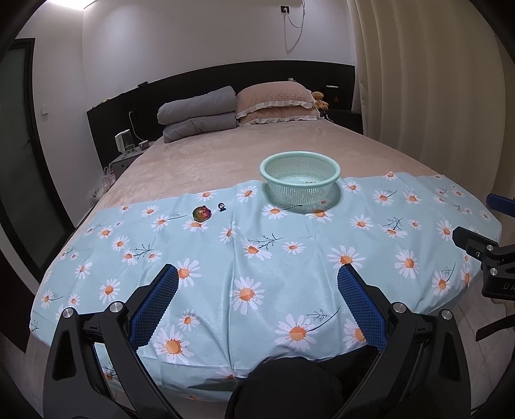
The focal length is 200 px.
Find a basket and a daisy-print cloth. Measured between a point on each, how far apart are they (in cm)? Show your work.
Basket: pixel (301, 178), depth ≈ 58.7 cm
Daisy-print cloth: pixel (258, 265), depth ≈ 33.2 cm
Gap across the image ≈ 23.3 cm
Depth gap = 58.7 − 33.2 = 25.5 cm
Total distance = √(gap across the image² + depth gap²) = √(23.3² + 25.5²) = 34.5 cm
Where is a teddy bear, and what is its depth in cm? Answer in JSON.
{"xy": [321, 105], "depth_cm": 166.4}
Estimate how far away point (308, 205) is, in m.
0.48
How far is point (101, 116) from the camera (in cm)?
149.6
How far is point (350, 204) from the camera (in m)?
0.46
